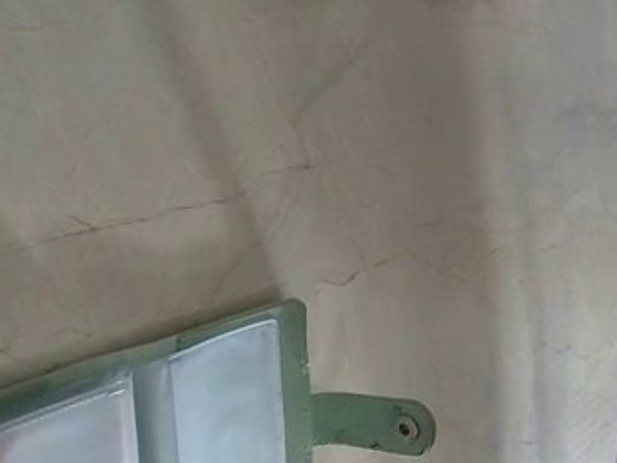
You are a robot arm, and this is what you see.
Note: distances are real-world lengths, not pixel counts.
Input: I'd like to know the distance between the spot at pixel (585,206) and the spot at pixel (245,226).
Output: ~372 mm
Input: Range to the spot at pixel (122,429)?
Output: ~193 mm
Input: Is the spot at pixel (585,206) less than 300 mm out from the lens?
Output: no
